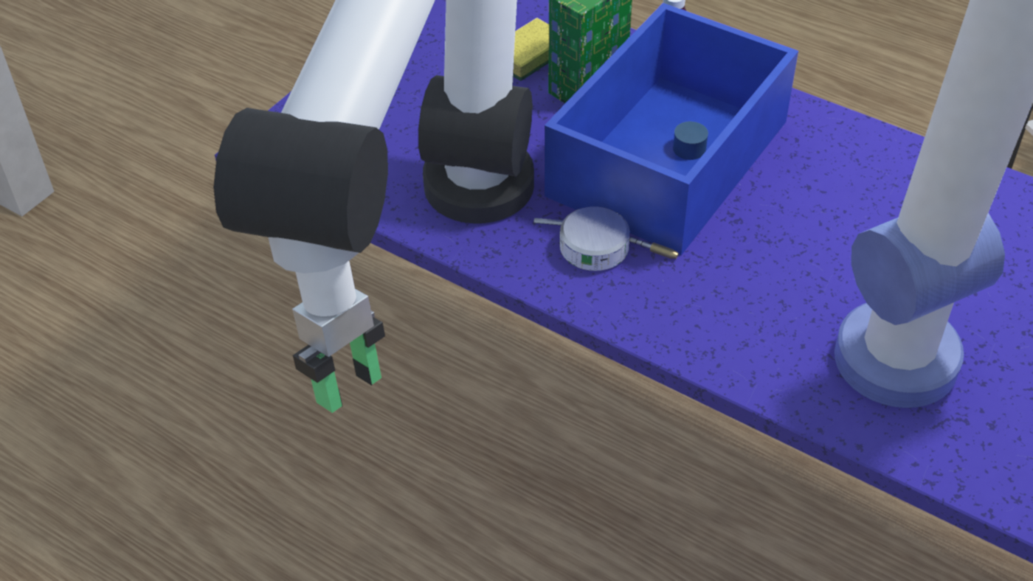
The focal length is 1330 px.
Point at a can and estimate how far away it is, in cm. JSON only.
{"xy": [594, 238], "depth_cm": 162.3}
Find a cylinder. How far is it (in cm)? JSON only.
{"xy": [690, 140], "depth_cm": 174.8}
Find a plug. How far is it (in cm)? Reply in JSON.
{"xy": [656, 248], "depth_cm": 164.5}
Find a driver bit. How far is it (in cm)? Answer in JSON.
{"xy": [547, 221], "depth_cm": 168.7}
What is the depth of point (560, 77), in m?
1.825
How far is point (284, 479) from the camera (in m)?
2.274
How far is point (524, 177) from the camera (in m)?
1.700
